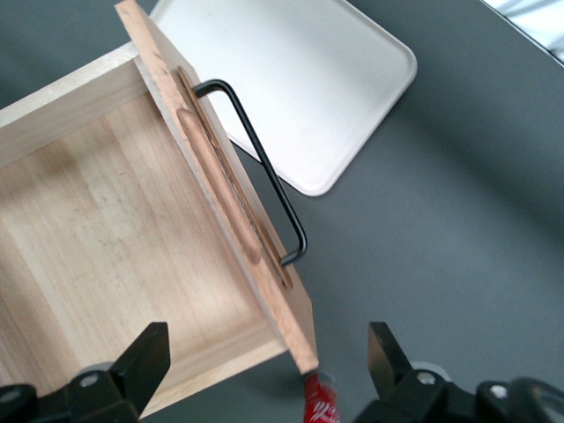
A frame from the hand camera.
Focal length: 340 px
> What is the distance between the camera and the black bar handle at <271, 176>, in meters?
0.283
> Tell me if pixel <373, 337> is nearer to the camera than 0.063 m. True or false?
false
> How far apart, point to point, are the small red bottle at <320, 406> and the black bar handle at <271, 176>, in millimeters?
386
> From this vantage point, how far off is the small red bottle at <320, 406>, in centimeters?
49.5
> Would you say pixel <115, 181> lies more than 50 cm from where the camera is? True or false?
false
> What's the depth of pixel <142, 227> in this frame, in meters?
0.352
